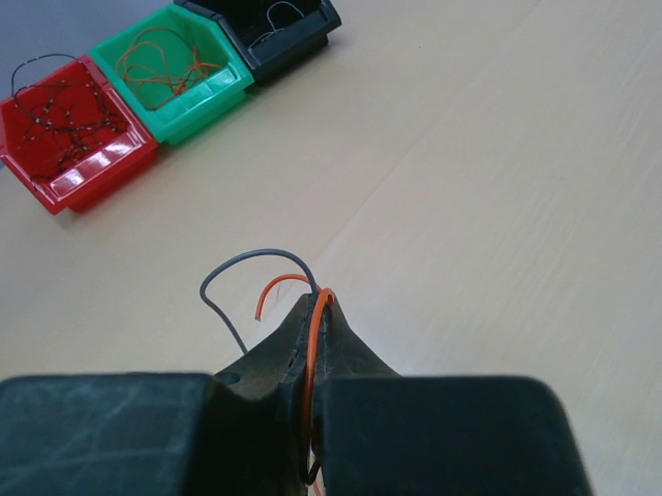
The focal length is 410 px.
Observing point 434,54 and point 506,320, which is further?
point 434,54

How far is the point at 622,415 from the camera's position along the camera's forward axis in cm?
18.5

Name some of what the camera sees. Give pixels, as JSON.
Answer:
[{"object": "orange wire", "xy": [320, 310]}, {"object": "grey wire", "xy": [238, 257]}]

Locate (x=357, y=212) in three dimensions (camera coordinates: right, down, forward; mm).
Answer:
(18, -29, 311)

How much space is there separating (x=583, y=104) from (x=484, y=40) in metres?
0.138

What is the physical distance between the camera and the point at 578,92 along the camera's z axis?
31.9cm

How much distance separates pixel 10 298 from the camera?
1.217 ft

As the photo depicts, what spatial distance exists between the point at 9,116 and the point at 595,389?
1.878 feet

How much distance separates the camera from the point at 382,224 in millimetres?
296

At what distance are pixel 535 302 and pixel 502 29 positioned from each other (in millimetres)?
310

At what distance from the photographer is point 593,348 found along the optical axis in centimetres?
20.5

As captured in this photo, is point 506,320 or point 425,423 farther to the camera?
point 506,320

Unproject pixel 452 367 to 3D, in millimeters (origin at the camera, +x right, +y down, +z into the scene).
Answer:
(65, 63, 221)

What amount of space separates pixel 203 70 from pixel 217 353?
1.222 ft

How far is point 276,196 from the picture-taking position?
34.9cm

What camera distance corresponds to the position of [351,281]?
0.274m

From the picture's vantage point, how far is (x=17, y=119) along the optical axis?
437mm

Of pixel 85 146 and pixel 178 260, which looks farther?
pixel 85 146
